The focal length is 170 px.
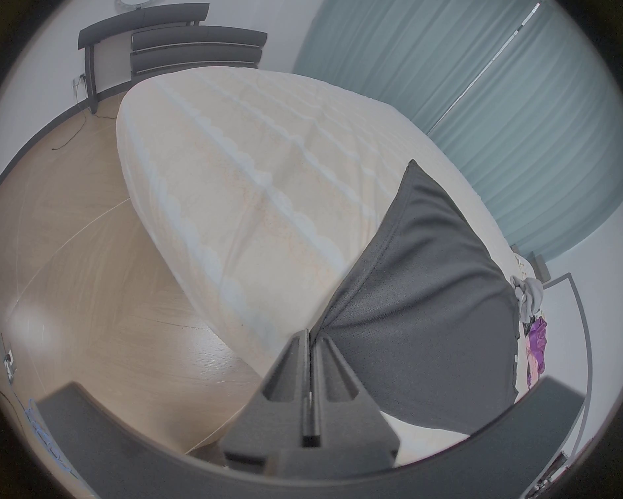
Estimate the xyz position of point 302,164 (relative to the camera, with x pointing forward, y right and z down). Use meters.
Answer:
(0.173, -0.010, -0.092)

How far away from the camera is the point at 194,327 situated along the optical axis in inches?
15.53

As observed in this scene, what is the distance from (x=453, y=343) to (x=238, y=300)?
21.7cm

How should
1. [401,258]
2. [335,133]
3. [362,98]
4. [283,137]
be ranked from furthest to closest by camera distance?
[362,98] → [335,133] → [283,137] → [401,258]

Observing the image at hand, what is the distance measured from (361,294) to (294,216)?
8.0 cm

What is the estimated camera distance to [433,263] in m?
0.170

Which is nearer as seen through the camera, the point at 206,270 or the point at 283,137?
the point at 206,270

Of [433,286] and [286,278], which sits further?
[433,286]

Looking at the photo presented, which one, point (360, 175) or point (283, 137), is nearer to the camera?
point (283, 137)

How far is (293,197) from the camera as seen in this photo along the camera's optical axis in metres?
0.148

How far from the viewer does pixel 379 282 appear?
5.26 inches

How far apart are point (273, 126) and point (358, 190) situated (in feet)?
0.444

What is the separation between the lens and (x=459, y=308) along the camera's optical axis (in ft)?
0.520

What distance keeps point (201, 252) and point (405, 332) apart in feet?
0.555

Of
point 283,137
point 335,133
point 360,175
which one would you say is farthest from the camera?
point 335,133

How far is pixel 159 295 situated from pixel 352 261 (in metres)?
0.543

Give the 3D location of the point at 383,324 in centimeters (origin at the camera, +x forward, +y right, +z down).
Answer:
(11.9, 5.4, 5.7)

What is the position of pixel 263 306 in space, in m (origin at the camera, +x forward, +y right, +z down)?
(0.106, -0.031, 0.037)

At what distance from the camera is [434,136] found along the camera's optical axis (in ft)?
3.468

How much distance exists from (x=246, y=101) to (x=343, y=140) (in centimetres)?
16.1

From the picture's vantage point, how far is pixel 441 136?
1.021m

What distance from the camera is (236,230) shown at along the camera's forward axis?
0.383ft

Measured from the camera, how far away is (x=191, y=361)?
1.154 feet
